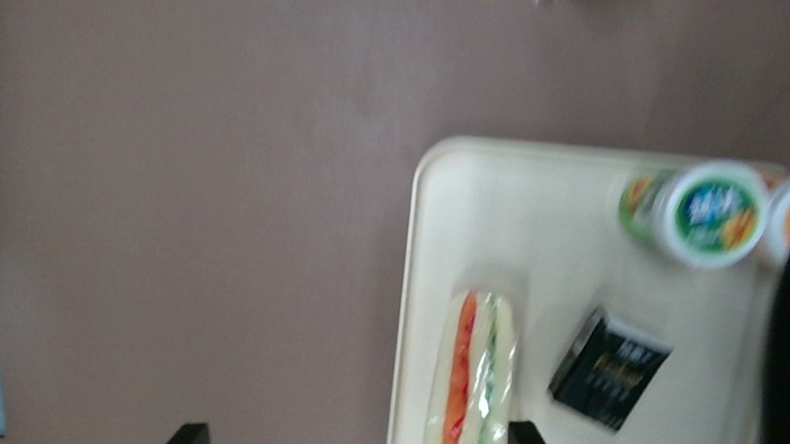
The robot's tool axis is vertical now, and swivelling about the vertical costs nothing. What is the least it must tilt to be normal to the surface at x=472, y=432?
9°
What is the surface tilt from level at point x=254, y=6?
0°
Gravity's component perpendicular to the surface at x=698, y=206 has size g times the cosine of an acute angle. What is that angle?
2°
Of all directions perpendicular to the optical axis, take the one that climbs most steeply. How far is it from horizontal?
8°
